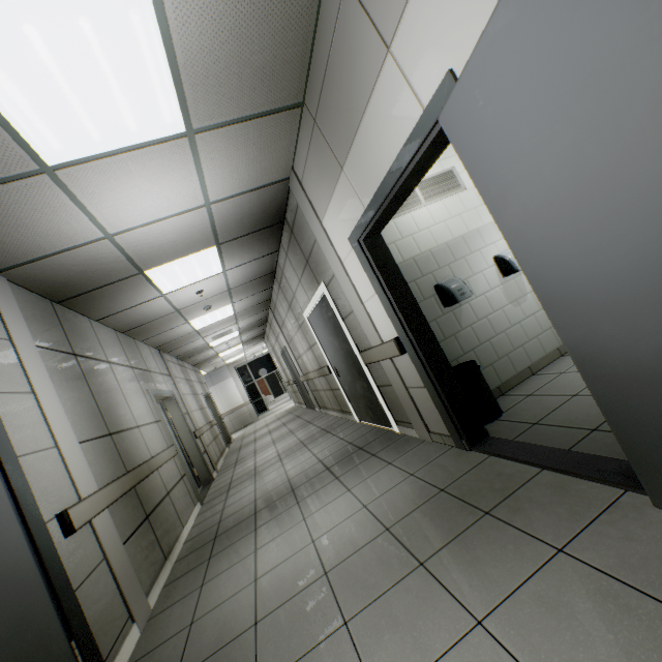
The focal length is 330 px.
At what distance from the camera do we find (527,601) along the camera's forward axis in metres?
1.37

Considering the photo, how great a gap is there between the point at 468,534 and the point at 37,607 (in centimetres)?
248

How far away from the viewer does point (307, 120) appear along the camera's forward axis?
2.92 metres

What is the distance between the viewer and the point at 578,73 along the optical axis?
3.18 ft

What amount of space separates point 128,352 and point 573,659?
21.0 ft

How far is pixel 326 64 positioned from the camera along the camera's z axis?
2344mm

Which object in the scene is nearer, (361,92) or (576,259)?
(576,259)

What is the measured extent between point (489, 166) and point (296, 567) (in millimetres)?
2813

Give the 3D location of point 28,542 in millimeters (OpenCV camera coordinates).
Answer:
(-1850, 1293, 2023)

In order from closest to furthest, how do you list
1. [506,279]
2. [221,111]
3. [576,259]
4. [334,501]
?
[576,259], [221,111], [334,501], [506,279]

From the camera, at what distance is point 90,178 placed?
2512mm

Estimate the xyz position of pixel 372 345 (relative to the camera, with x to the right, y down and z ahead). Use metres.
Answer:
(0.47, 0.17, 3.75)

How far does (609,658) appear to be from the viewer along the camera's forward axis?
41.9 inches

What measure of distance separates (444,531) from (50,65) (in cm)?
341

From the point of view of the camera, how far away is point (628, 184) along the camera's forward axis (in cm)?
98

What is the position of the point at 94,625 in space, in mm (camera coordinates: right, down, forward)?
(-1591, 1981, 2229)

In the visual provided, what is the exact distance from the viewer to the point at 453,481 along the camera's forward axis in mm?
2514

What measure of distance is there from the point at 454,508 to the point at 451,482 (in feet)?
1.10

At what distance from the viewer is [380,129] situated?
2.14m

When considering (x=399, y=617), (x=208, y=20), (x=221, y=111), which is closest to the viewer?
(x=399, y=617)

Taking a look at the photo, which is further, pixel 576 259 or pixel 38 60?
pixel 38 60

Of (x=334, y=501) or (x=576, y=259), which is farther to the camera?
(x=334, y=501)

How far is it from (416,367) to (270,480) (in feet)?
10.7
